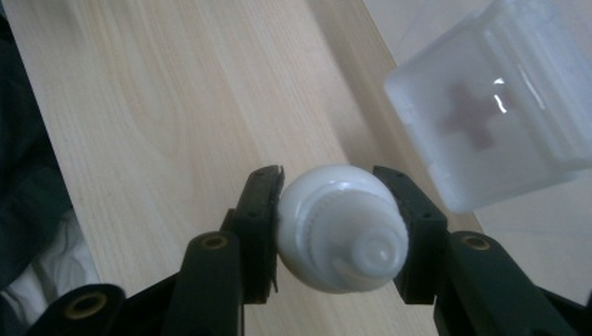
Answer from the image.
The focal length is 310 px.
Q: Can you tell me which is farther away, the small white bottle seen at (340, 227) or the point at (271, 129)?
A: the point at (271, 129)
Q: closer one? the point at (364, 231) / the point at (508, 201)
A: the point at (364, 231)
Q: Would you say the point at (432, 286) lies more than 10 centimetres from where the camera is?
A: no
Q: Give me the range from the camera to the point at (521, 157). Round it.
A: 11 centimetres
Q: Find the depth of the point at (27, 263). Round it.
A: 24 centimetres
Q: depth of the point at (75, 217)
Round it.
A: 26 centimetres
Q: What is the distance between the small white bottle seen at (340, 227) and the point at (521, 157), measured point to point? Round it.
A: 9 centimetres
